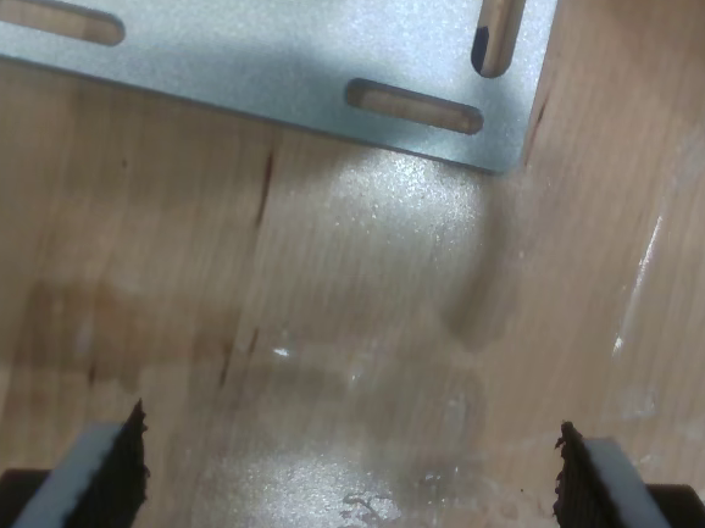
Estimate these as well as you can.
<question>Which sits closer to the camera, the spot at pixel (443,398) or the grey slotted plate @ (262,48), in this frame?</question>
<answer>the grey slotted plate @ (262,48)</answer>
